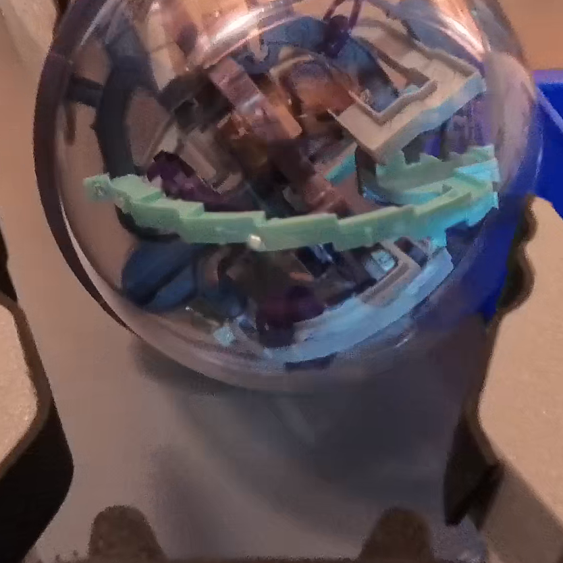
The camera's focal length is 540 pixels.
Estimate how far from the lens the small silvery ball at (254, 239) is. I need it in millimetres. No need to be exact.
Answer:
121 millimeters.
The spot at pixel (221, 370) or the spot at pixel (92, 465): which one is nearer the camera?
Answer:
The spot at pixel (221, 370), I think.
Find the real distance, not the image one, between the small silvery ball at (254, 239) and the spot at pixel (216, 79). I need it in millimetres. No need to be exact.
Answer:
approx 42 millimeters
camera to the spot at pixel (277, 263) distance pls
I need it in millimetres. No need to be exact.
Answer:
The depth is 134 millimeters.
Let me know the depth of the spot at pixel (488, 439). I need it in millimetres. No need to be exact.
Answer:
73 millimeters, roughly.
